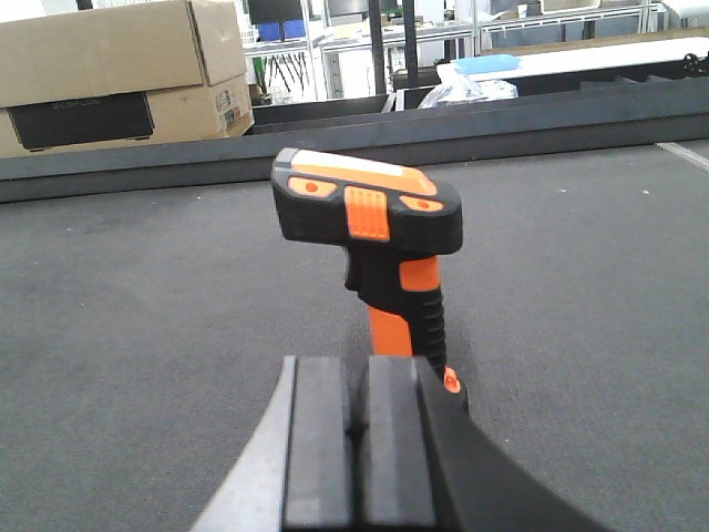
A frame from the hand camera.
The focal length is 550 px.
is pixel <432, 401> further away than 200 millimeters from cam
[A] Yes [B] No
[B] No

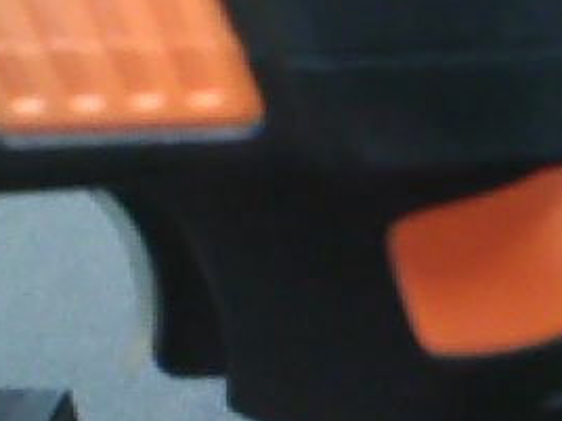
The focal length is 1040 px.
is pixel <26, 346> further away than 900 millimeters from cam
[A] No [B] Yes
[A] No

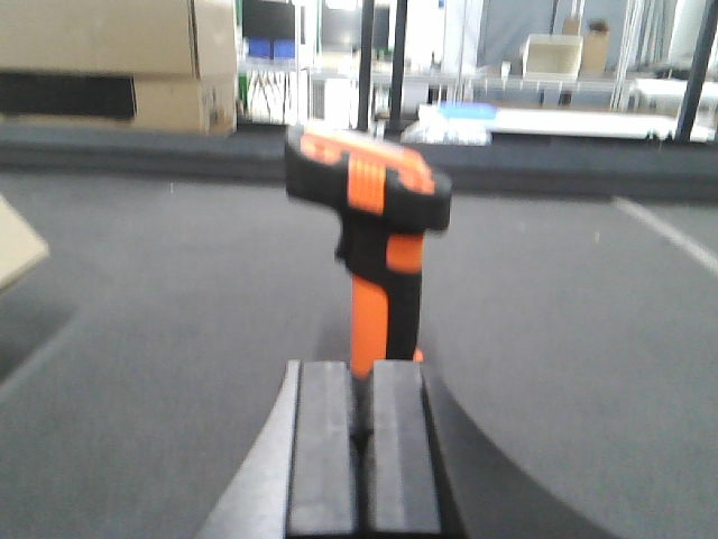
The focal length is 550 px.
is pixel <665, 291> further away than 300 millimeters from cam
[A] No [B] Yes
[B] Yes

